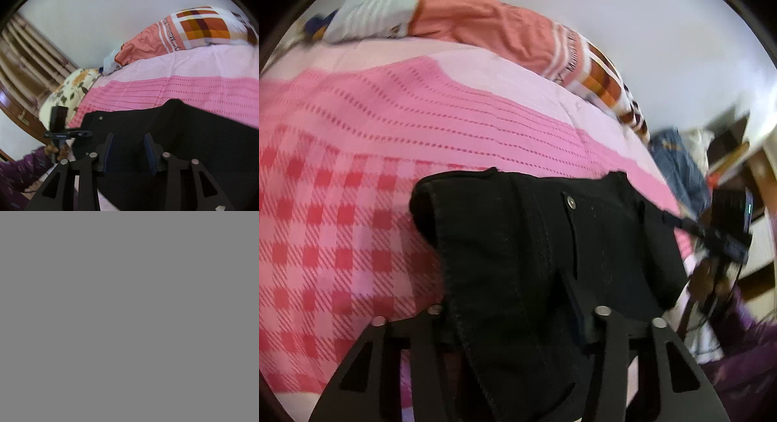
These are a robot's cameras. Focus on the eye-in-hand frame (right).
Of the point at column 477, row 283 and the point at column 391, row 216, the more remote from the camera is the point at column 391, row 216.
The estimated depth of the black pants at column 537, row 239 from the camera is 11 cm.
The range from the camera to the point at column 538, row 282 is 10 cm.
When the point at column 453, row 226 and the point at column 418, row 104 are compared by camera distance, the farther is the point at column 418, row 104.
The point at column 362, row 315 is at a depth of 8 cm.
